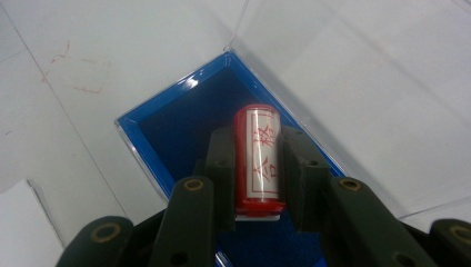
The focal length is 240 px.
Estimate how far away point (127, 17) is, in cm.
18.5
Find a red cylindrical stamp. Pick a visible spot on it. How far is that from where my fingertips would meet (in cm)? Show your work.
Where the fingertips would meet: at (254, 147), depth ≈ 11.2 cm
Red cylindrical stamp: at (257, 125), depth ≈ 9.4 cm
Forward = object depth - fingertip depth = 9.4 - 11.2 = -1.8 cm
Right of the fingertips ≈ 0.0 cm
Down from the fingertips ≈ -1.0 cm
Total distance = sqrt(forward^2 + right^2 + down^2) = sqrt((-1.8)^2 + 0.0^2 + (-1.0)^2) = 2.1 cm
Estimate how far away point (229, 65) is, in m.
0.153
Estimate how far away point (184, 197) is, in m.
0.064
